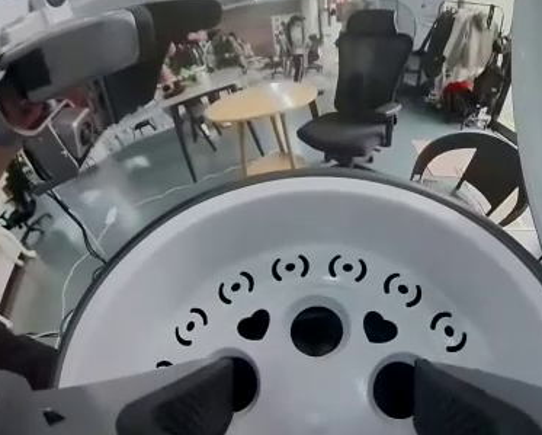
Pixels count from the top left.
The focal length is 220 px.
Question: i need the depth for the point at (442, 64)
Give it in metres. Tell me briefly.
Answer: Roughly 2.50 meters from the viewpoint.

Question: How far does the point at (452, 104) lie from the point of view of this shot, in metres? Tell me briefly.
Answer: I'd estimate 2.62 meters.

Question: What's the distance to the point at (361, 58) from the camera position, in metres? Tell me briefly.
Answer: It's about 1.48 meters away.

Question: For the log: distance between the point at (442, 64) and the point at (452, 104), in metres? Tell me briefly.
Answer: About 0.64 meters.

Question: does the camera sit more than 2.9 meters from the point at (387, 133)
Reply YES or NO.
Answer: NO

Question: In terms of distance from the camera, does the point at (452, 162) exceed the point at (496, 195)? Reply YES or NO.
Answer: YES

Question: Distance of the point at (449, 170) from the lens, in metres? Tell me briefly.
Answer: About 1.93 meters.

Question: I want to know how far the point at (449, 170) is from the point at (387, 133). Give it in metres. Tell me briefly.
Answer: About 1.11 meters, straight-line.

